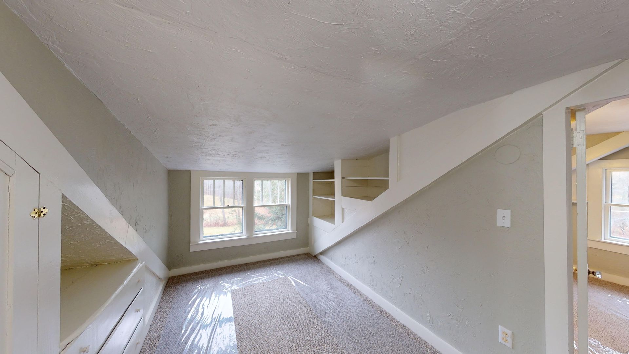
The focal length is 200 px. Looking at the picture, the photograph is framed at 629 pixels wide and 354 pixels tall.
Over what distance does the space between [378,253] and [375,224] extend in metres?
0.31

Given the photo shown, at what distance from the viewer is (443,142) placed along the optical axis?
157 cm

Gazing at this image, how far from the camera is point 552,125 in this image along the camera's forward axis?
3.51 feet

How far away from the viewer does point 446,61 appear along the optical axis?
35.3 inches

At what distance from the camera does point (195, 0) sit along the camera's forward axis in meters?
0.60

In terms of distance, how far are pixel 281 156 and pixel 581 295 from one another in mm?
2443

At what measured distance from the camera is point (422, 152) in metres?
1.73

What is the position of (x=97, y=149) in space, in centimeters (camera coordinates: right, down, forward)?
(-110, -14, 102)

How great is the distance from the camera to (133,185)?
1504mm

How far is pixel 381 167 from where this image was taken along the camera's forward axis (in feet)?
9.39

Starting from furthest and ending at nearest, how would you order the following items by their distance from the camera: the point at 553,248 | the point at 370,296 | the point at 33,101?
the point at 370,296 → the point at 553,248 → the point at 33,101

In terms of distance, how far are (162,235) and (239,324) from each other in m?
1.49

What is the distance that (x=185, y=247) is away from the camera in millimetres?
2980

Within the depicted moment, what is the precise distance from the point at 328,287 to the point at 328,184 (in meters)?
1.89

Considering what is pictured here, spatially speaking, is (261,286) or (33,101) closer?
(33,101)

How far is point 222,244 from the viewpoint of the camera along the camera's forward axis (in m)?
3.17

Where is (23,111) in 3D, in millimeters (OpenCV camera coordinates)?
(-849, -191, 586)

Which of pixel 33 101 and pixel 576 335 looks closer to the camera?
pixel 33 101

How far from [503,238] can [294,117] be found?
157 centimetres

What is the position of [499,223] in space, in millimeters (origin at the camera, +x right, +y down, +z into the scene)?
(1183, 299, 1286)

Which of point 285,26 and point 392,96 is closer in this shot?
point 285,26

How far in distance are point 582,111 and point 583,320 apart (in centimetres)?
109

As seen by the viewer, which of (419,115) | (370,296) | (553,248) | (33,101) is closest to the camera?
(33,101)
